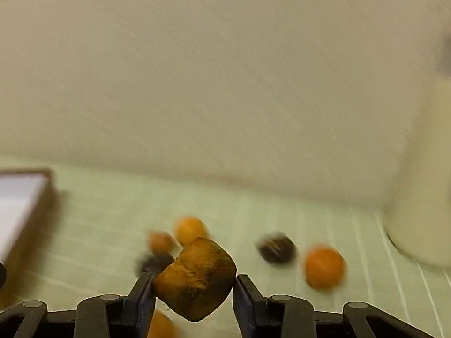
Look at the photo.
### Which is smaller in real life, the small orange located at (324, 262) or the brown lumpy fruit located at (196, 283)?
brown lumpy fruit

### In the camera view, which way is the brown lumpy fruit located at (196, 283) from the small orange located at (324, 262): left or right?
left

### If the brown lumpy fruit located at (196, 283) stays put, does the small orange located at (324, 262) need a nudge closer to the camera or farther from the camera to meet it?
closer

